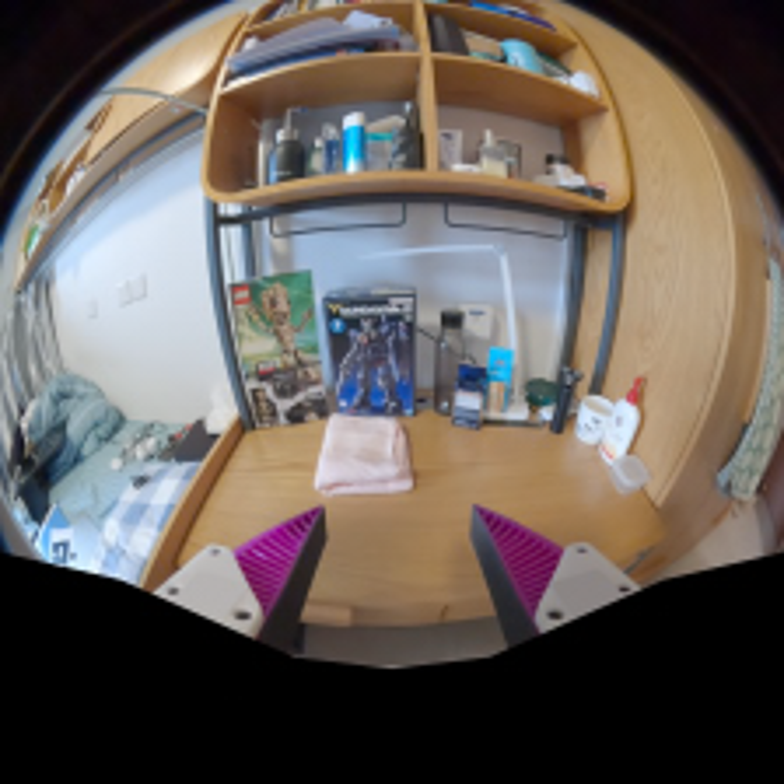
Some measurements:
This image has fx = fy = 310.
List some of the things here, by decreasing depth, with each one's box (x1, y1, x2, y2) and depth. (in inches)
dark green jar: [525, 378, 556, 406]; 30.7 in
white desk lamp: [360, 245, 528, 420]; 28.9 in
clear water bottle: [434, 308, 466, 416]; 27.5 in
small blue box: [452, 364, 486, 430]; 26.6 in
small blue box: [486, 346, 514, 410]; 26.2 in
Gundam model box: [322, 287, 416, 416]; 25.5 in
Gundam model box: [231, 270, 329, 427]; 25.2 in
white cup: [574, 396, 612, 444]; 23.2 in
pink folded towel: [315, 413, 413, 497]; 22.9 in
white glue bottle: [598, 378, 644, 466]; 19.7 in
black cylindrical bottle: [270, 108, 304, 182]; 16.2 in

